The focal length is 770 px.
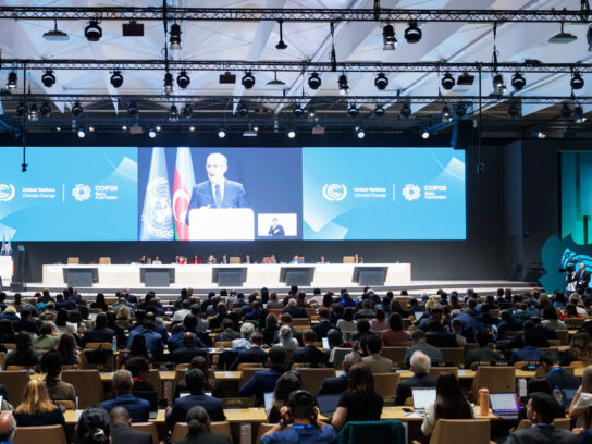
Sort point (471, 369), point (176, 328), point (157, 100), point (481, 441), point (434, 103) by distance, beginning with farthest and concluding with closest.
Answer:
point (434, 103)
point (157, 100)
point (176, 328)
point (471, 369)
point (481, 441)

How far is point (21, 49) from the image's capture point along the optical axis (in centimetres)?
1617

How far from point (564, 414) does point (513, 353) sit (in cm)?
269

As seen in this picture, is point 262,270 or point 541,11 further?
point 262,270

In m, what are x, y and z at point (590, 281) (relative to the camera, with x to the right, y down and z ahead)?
(7.62, 1.56, 20.99)

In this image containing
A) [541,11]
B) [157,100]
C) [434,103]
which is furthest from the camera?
[434,103]

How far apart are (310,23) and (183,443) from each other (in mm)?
12568

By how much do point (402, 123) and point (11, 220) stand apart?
42.1 ft

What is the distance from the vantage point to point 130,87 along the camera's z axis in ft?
68.9

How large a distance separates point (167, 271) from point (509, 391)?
15186 mm

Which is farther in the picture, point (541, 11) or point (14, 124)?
point (14, 124)

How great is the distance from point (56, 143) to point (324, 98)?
32.3 feet

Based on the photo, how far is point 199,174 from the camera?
23802mm

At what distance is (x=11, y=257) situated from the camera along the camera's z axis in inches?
872

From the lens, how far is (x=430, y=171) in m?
25.2

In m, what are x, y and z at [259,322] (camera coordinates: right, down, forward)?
(-0.57, 1.56, 11.83)

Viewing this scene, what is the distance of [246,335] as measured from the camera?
10.2m

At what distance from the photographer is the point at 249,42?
17.1m

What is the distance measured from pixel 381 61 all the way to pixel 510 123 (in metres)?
11.0

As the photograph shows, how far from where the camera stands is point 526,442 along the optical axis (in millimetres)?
4809

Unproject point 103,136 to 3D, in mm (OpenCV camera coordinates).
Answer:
(-6191, -2760, 24247)

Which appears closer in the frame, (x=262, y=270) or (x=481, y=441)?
(x=481, y=441)

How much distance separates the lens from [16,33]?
1533cm
